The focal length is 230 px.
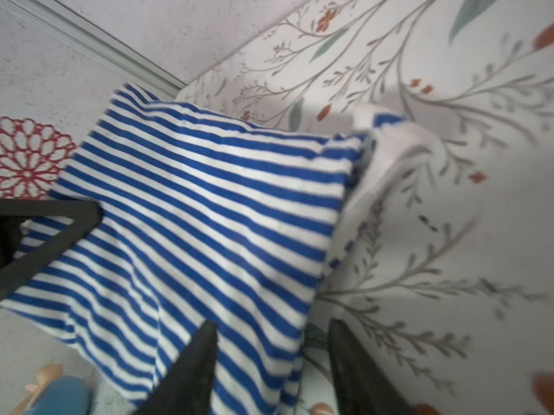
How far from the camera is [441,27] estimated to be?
10.3 cm

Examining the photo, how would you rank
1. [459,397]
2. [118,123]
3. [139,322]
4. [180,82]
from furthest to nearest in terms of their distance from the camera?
[180,82] > [118,123] > [139,322] > [459,397]

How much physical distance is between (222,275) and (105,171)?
0.123 meters

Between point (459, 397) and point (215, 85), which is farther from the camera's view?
point (215, 85)

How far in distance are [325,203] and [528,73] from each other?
0.257 ft

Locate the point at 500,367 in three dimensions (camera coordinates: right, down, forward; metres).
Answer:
(0.063, 0.042, 0.067)

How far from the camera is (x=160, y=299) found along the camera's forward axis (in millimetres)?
128

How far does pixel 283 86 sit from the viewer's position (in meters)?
0.183

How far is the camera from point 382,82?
0.118 meters

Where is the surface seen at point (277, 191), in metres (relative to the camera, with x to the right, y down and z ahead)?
(0.000, -0.008, 0.114)

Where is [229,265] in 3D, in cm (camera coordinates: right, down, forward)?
(-2.4, 2.7, 11.7)

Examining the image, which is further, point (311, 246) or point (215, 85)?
point (215, 85)

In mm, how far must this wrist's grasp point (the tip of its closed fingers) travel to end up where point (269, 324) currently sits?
5

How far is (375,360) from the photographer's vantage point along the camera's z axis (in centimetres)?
7.5

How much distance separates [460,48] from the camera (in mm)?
96

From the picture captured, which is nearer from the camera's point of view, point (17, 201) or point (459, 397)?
point (459, 397)

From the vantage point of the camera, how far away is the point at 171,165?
0.529 feet

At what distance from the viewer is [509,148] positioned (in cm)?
7.7

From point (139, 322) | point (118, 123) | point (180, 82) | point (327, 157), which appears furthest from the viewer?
point (180, 82)

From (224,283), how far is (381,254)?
73 mm

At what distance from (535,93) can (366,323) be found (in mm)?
94

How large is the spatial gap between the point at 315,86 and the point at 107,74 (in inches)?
18.27

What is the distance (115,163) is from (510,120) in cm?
21.6

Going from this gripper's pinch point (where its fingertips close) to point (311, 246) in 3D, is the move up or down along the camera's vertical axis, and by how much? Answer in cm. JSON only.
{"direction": "up", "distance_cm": 3.4}

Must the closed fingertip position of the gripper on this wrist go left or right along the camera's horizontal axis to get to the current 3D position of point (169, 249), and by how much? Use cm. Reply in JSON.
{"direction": "left", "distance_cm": 6.4}

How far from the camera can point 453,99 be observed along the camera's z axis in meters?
0.093

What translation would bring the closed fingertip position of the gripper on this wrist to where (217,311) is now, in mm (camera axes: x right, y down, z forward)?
(-27, -4, 14)
